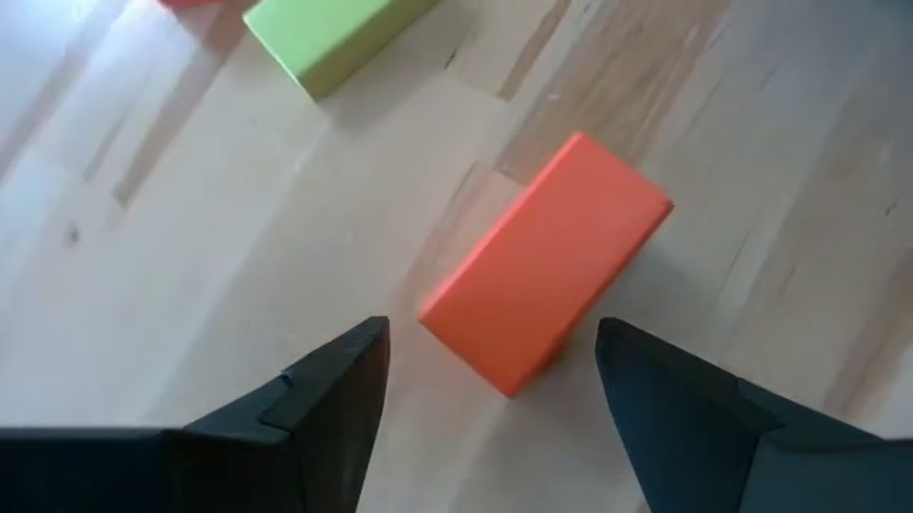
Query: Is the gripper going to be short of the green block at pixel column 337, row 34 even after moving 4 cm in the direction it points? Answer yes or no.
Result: yes
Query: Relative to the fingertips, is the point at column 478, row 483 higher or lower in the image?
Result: lower
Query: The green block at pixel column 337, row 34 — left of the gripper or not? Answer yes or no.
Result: yes
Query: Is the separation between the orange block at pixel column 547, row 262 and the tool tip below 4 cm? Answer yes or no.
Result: yes
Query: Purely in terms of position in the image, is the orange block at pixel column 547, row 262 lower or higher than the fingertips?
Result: higher
